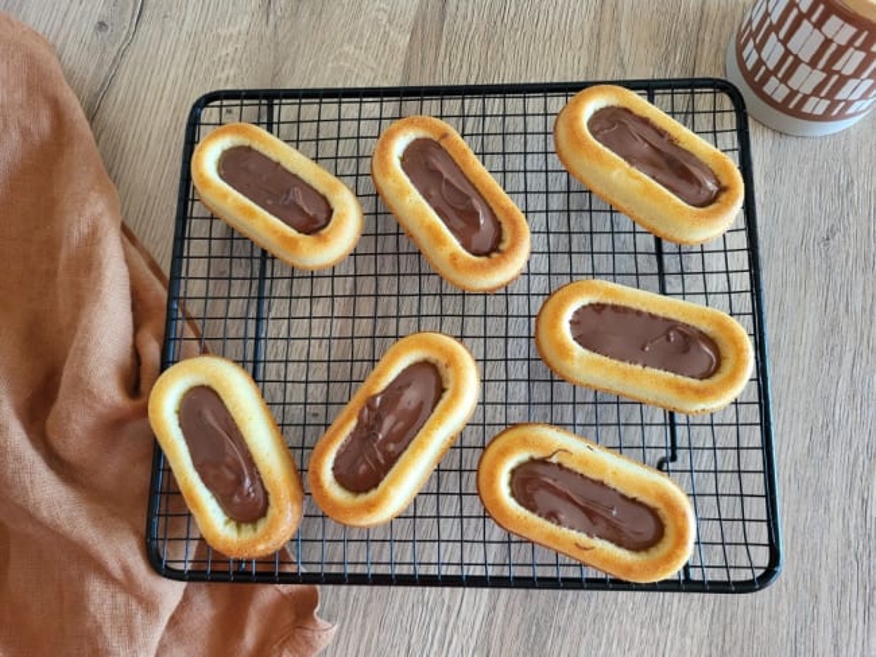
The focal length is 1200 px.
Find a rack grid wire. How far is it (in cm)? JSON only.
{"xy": [497, 333], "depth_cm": 59.2}
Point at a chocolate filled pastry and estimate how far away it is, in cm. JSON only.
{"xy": [643, 345], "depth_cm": 53.7}
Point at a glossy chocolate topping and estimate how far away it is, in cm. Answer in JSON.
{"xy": [644, 339], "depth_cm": 53.8}
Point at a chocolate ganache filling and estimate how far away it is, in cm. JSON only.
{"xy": [585, 505], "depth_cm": 52.2}
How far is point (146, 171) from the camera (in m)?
0.630
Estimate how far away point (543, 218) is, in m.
0.604
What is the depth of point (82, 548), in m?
0.547
